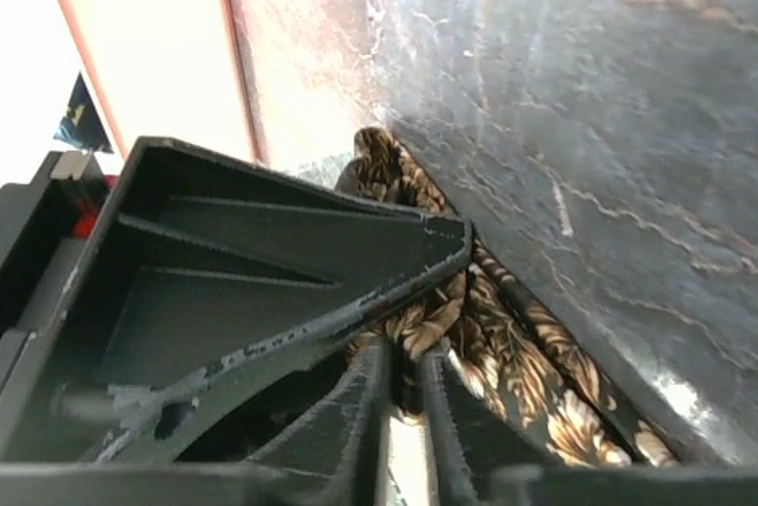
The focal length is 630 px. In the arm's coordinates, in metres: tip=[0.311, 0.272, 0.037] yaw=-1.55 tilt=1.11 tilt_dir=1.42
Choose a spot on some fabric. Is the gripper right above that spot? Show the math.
Fabric: pixel (524, 366)
Going straight down, the gripper lands at: (407, 351)
Error right in the image ≈ 0.020 m
Error up in the image ≈ 0.005 m (measured in the arm's xy plane; from this camera angle, the point appears below the landing spot)
Image right, in the arm's axes = (cos(yaw), sin(yaw)) = (cos(-1.55), sin(-1.55)) = (0.021, -1.000)
Image up, in the arm's axes = (-sin(yaw), cos(yaw)) = (1.000, 0.021)
Move = error right × image right + error up × image up = 0.020 × (0.021, -1.000) + 0.005 × (1.000, 0.021) = (0.005, -0.020) m
Target = tip + move = (0.311, 0.272) + (0.005, -0.020) = (0.316, 0.252) m
Length of the move = √(0.005² + (-0.020)²) = 0.021 m
Lined up (within 0.02 m)? 0.021 ≥ 0.02, so no
